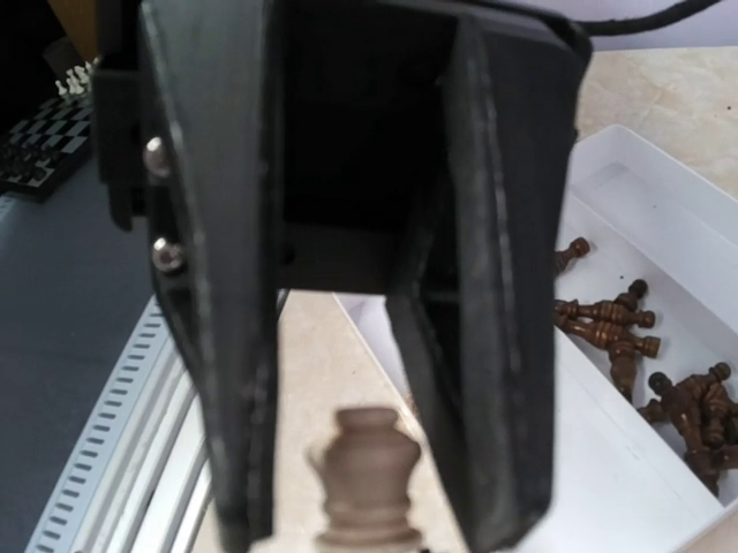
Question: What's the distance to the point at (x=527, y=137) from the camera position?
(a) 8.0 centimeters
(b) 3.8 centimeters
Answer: (a)

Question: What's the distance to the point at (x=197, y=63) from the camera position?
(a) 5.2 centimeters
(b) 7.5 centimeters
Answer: (b)

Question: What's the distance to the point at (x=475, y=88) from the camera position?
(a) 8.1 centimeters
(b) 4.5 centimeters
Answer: (a)

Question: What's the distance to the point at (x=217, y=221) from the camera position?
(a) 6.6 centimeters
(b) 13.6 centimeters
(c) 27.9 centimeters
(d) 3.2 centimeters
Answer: (a)

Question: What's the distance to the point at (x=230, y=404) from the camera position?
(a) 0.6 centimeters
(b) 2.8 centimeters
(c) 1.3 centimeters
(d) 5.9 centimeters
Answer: (d)

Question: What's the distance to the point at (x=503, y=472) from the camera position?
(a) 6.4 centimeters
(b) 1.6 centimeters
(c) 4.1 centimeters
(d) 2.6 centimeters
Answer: (a)

